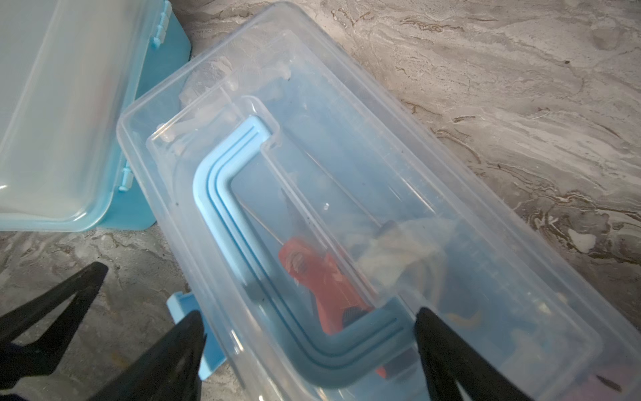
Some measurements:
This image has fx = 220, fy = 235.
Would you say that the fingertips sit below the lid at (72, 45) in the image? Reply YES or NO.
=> YES.
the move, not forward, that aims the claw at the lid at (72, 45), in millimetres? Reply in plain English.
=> Shift it 193 mm to the left and 109 mm up.
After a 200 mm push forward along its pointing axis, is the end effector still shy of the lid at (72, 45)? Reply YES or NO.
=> NO.
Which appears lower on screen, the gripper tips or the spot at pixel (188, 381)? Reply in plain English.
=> The spot at pixel (188, 381) is lower in the picture.
